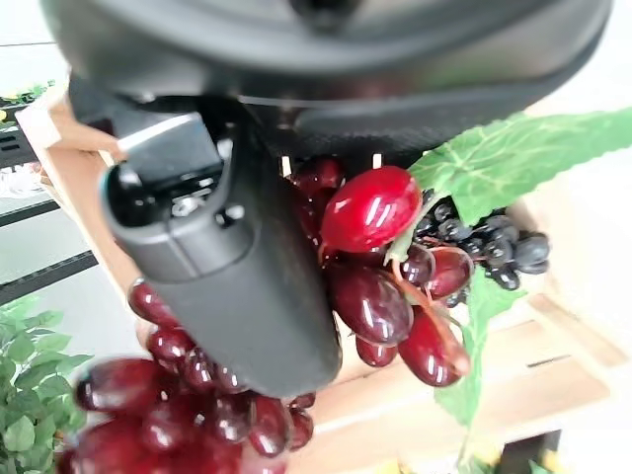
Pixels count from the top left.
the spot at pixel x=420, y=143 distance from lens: 7.4 cm
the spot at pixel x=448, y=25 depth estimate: 4.0 cm
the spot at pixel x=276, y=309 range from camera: 6.7 cm
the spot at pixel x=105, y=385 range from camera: 9.7 cm
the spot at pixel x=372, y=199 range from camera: 8.4 cm
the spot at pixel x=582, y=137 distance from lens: 11.1 cm
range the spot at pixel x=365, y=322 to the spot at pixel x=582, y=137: 10.9 cm
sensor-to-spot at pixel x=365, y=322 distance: 8.6 cm
